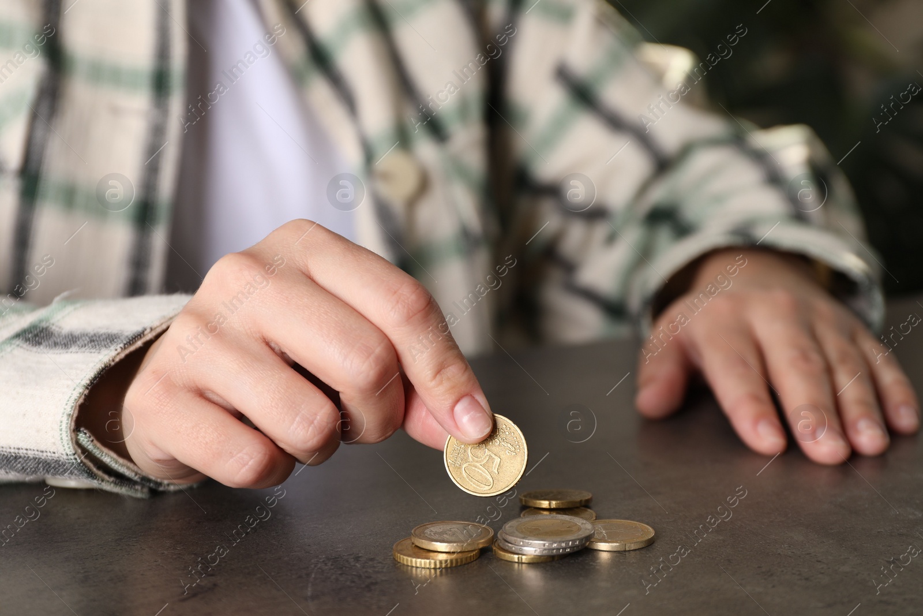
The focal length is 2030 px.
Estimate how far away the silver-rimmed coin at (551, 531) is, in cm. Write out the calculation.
Edge pixels: (498, 532), (594, 532)
Physical size ≈ 2.5 cm
Size in pixels = 594 - 498 = 96 px
Distance from the camera = focal length × physical size / size in pixels = 2030 × 2.5 / 96 = 52.9 cm
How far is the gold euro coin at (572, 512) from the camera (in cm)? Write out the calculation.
Edge pixels: (523, 510), (596, 515)
Physical size ≈ 2.1 cm
Size in pixels = √((596 - 523)² + (515 - 510)²) = 73 px
Distance from the camera = focal length × physical size / size in pixels = 2030 × 2.1 / 73 = 58.4 cm
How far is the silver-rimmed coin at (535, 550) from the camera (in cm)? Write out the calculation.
Edge pixels: (495, 542), (584, 547)
Physical size ≈ 2.3 cm
Size in pixels = √((584 - 495)² + (547 - 542)²) = 89 px
Distance from the camera = focal length × physical size / size in pixels = 2030 × 2.3 / 89 = 52.5 cm
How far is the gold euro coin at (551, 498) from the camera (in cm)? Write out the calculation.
Edge pixels: (519, 499), (591, 498)
Physical size ≈ 2.1 cm
Size in pixels = √((591 - 519)² + (499 - 498)²) = 72 px
Distance from the camera = focal length × physical size / size in pixels = 2030 × 2.1 / 72 = 59.2 cm
